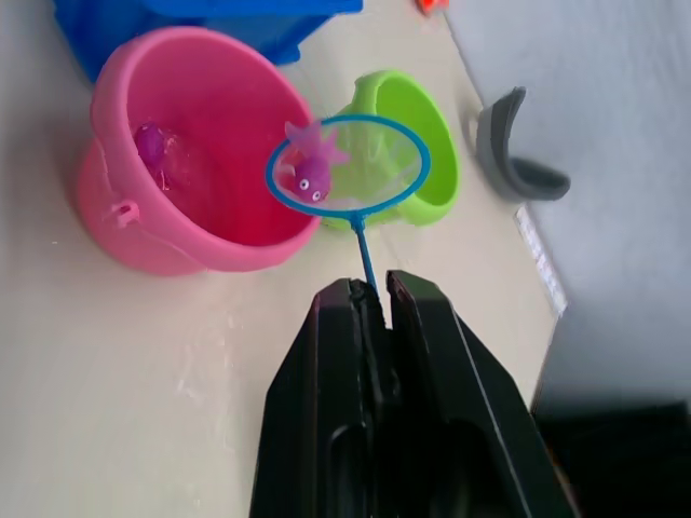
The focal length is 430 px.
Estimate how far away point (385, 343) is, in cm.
7.0
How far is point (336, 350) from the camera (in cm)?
6.5
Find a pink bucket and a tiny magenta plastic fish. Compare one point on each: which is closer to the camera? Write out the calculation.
Pink bucket: at (233, 97), depth ~ 22.6 cm
Tiny magenta plastic fish: at (320, 153), depth ~ 19.7 cm
Comparison: 19.7 < 22.6
Closer to the camera: tiny magenta plastic fish
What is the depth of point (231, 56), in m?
0.205
